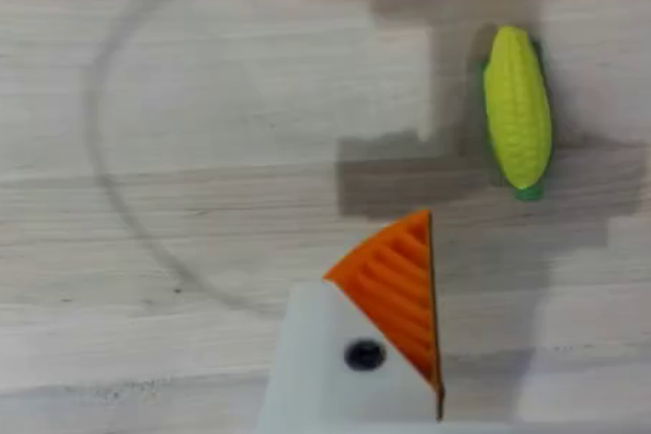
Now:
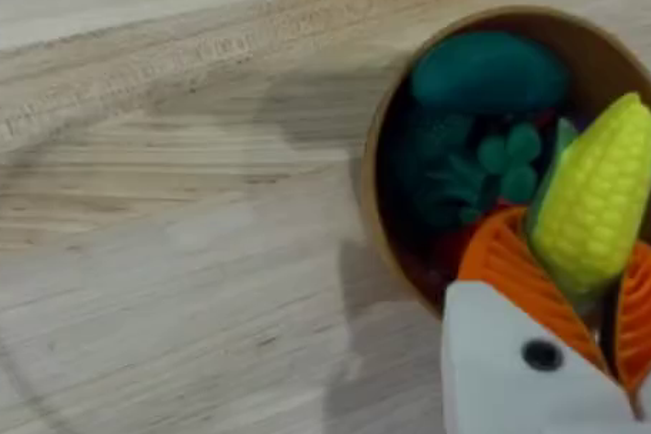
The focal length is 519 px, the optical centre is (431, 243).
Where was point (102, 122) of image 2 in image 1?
out of view
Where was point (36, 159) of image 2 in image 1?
out of view
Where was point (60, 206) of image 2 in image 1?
out of view
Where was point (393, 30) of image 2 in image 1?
out of view
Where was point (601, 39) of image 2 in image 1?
out of view
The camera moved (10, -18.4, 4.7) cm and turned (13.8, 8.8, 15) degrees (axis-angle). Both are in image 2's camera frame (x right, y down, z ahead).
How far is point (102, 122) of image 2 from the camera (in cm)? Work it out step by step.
Same point in image 1: out of view, so can't triangulate
Estimated depth: about 26.9 cm
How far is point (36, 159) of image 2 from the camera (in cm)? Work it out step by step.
Same point in image 1: out of view, so can't triangulate
Estimated depth: about 26.1 cm
